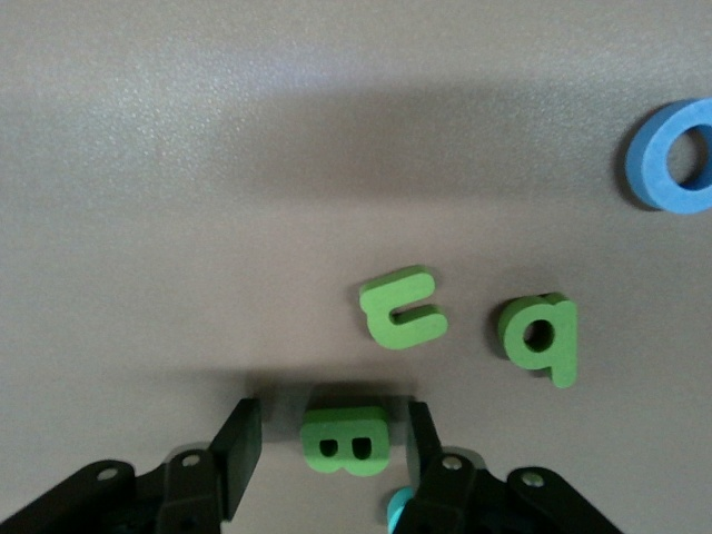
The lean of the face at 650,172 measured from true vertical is 89 deg.
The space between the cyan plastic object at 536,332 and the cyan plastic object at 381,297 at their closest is 18 millimetres.
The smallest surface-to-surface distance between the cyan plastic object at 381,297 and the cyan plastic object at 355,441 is 26 millimetres.
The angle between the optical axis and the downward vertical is 17 deg.
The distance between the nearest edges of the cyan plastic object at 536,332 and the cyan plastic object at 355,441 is 46 millimetres.
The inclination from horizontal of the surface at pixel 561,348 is 2 deg.
